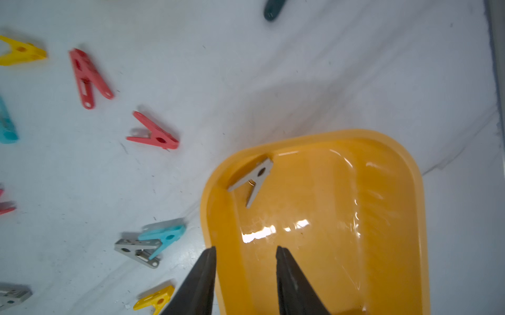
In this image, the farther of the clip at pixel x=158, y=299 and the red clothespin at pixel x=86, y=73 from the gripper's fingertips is the red clothespin.
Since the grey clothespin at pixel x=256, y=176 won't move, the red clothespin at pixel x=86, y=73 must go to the right in the image to meet it.
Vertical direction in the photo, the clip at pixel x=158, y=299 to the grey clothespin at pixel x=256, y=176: up.
